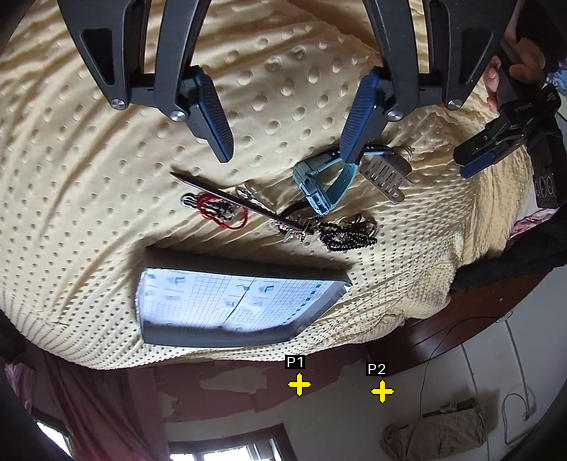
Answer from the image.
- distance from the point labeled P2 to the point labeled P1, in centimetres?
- The 3D distance between the point labeled P2 and the point labeled P1 comes to 75.1 centimetres.
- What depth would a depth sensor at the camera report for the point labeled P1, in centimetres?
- Along the camera's viewing axis, the point labeled P1 is 102.5 centimetres out.
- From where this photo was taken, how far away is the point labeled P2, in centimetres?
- The point labeled P2 is at a depth of 115.0 centimetres.
